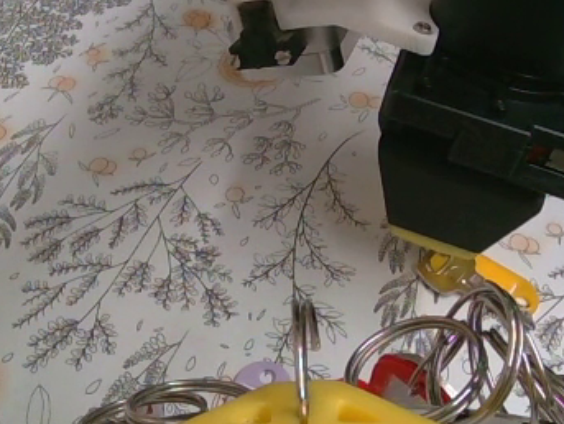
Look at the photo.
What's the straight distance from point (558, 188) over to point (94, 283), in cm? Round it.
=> about 19 centimeters
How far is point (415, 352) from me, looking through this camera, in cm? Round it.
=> about 25 centimeters
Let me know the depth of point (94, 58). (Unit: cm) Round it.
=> about 37 centimeters
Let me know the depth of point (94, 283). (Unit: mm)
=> about 273 millimeters
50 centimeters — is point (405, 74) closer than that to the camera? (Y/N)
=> Y
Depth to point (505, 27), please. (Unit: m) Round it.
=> about 0.18 meters
